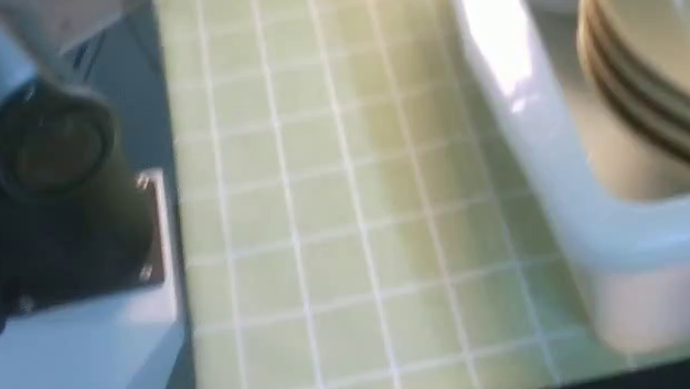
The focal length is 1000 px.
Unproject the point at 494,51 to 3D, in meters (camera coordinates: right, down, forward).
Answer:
(0.067, -0.065, 0.451)

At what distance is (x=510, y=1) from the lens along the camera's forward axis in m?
0.468

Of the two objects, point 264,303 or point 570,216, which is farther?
point 264,303

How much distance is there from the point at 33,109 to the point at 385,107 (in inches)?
9.20

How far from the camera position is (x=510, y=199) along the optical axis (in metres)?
0.580

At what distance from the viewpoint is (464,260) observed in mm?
557

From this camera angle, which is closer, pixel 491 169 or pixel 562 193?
pixel 562 193

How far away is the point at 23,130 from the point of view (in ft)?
1.602

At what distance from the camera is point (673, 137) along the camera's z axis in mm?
454

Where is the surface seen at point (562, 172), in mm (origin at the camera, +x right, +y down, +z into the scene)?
(88, -9, 404)

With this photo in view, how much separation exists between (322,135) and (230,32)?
12.3 cm

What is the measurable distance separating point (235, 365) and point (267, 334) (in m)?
0.024

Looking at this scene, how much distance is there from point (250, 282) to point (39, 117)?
15.1 cm

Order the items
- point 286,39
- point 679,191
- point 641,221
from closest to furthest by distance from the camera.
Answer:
point 641,221 → point 679,191 → point 286,39

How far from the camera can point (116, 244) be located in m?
0.565

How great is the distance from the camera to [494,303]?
0.538 m

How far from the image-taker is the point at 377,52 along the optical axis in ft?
2.207

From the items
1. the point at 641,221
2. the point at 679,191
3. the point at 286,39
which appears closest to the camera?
the point at 641,221

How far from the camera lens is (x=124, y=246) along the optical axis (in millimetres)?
571

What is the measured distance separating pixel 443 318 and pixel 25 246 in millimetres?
228

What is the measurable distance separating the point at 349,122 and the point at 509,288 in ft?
0.530

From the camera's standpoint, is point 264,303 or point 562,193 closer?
point 562,193

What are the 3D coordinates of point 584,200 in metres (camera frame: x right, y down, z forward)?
(0.095, 0.002, 0.395)
